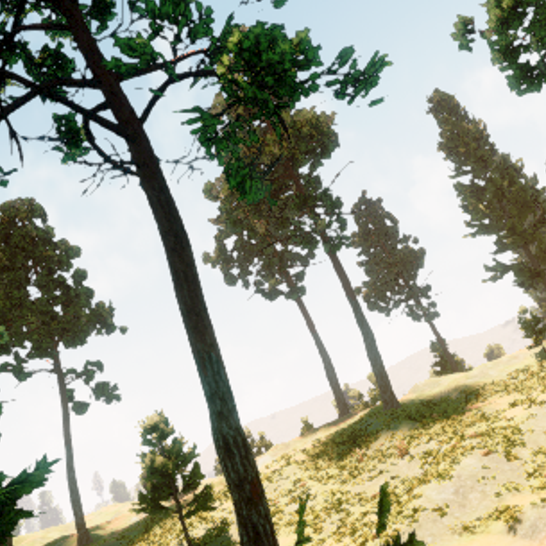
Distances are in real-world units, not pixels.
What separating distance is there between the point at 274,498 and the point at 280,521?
2.82 m

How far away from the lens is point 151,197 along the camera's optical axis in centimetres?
1007

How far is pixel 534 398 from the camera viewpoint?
26.5 m

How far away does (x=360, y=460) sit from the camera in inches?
1118

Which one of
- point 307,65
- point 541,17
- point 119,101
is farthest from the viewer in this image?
point 541,17

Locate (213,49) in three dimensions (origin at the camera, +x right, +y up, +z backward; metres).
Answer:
(-0.97, 3.79, -9.69)

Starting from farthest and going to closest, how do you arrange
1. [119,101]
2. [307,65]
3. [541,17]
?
[541,17] > [119,101] > [307,65]

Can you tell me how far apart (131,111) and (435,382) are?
117 feet

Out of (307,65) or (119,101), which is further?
(119,101)

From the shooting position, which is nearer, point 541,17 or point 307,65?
point 307,65

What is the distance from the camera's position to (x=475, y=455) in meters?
21.7

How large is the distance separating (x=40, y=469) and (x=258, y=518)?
4.72 metres

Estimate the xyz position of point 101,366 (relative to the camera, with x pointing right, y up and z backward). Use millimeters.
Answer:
(-12685, -6910, -43540)

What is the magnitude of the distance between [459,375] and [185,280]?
36.6 metres

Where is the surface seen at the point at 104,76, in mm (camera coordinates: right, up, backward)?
(-3022, 3583, -10526)

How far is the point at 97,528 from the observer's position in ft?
147

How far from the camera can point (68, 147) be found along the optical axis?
1242 centimetres

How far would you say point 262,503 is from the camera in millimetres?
9141

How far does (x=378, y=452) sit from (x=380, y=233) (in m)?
34.5

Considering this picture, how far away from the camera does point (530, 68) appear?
57.6ft

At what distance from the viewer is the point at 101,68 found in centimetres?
1055

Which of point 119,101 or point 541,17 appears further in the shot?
point 541,17

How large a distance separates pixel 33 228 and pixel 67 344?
31.1 feet
